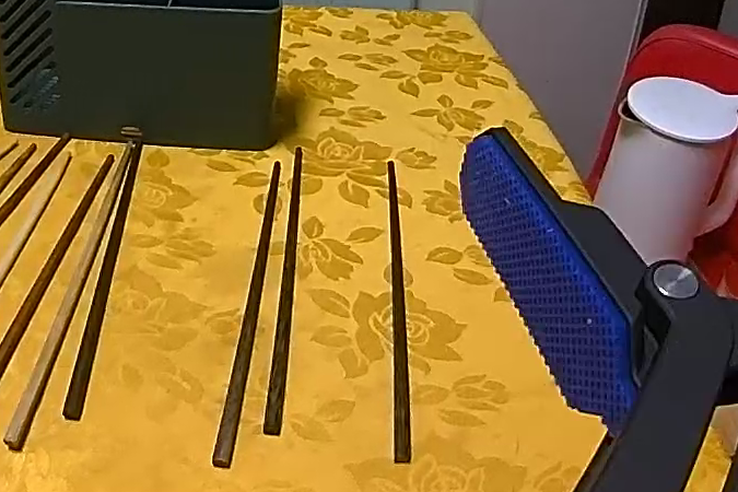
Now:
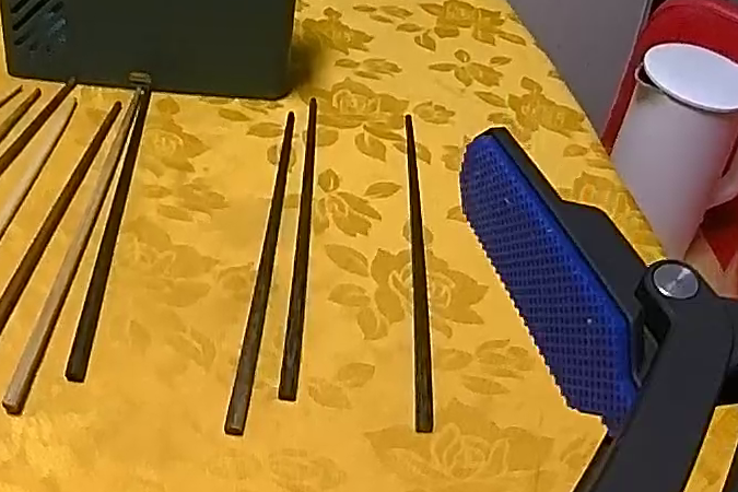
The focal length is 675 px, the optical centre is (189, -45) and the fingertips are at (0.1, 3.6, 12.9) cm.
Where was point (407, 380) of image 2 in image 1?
[386, 415]
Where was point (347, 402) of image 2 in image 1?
[328, 436]
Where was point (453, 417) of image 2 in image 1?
[430, 448]
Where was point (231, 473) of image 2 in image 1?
out of view
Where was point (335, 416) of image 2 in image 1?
[317, 449]
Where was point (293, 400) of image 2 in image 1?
[277, 435]
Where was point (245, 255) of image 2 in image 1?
[232, 300]
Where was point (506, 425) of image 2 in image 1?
[482, 455]
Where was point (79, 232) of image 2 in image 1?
[73, 282]
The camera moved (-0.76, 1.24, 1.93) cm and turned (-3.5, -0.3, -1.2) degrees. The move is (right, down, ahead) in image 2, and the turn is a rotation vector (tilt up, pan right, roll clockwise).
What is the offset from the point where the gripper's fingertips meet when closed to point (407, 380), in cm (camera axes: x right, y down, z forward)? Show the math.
Same point in image 1: (386, 415)
Lens distortion: noticeable, but triangulation still works here
With the camera's turn undone = (386, 415) rotated by (3.5, 0.3, 1.2) degrees = (373, 361)
Disparity in x = 373 - 407 = -34 px
Pixels from centre = 373 - 189 = 184 px
Depth = (focal length × move right - pixels from centre × move ahead) / disparity = (675 × (-0.76) - 184 × 1.93) / (-34) = (-513 - 355.12) / (-34) = -868.12 / (-34) = 25.5 cm
Right of the camera ≈ 10.1 cm
Down from the camera ≈ 19.7 cm
From the fingertips = (right, down, depth) - fingertips = (10.1, 19.7, 25.5) - (0.1, 3.6, 12.9) = (10.0, 16.1, 12.6) cm
If I closed now, would that point be between the fingertips? no
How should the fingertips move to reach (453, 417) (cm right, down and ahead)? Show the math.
Same point in image 1: (430, 448)
Lens distortion: too large to triangulate
Depth by eye ≈ 22.4 cm
Right of the camera ≈ 11.4 cm
Down from the camera ≈ 19.9 cm
From the fingertips = (right, down, depth) - fingertips = (11.4, 19.9, 22.4) - (0.1, 3.6, 12.9) = (11.3, 16.3, 9.5) cm
If I closed now, would that point be between the fingertips? no
